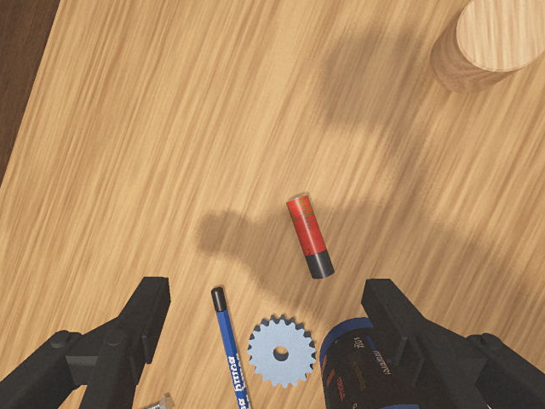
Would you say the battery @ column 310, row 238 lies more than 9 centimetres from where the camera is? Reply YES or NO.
YES
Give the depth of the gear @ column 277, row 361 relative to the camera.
18.4 centimetres
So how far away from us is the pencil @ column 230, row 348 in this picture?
18.7 centimetres
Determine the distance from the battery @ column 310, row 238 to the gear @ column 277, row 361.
8.2 centimetres
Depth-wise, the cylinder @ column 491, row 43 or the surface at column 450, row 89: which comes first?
The cylinder @ column 491, row 43
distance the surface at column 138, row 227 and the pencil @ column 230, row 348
10.4 centimetres
